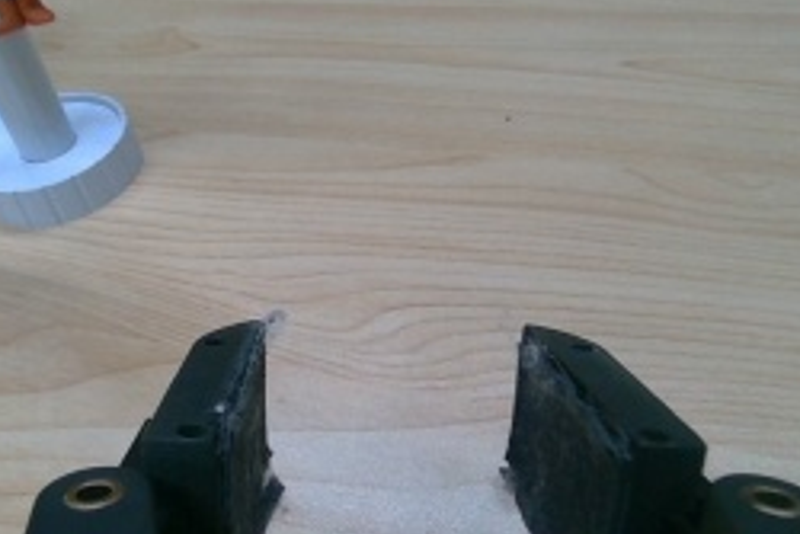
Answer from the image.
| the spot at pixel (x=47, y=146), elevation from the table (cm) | 1.7 |
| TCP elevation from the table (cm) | 5.1 |
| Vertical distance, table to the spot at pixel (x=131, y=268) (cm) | 0.0 |
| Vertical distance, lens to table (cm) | 14.3 |
